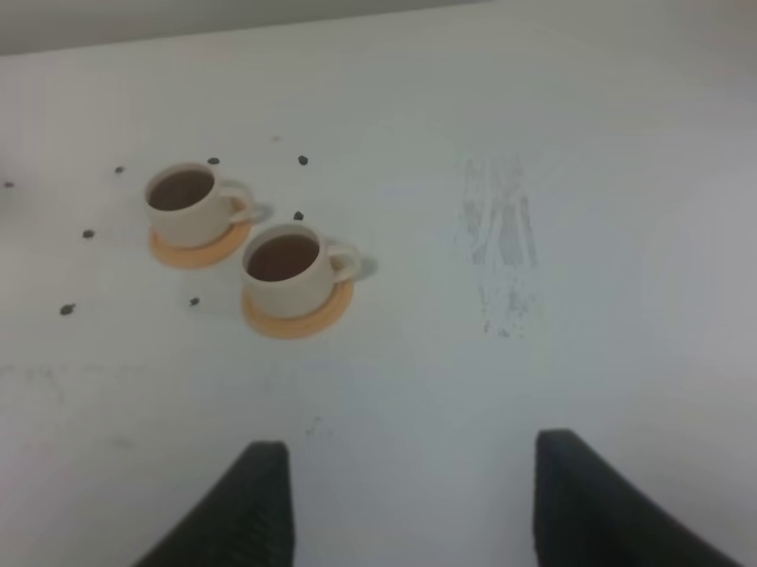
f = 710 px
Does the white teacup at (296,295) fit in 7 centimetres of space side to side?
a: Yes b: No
a: Yes
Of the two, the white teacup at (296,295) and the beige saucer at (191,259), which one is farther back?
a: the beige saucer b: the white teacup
a: the beige saucer
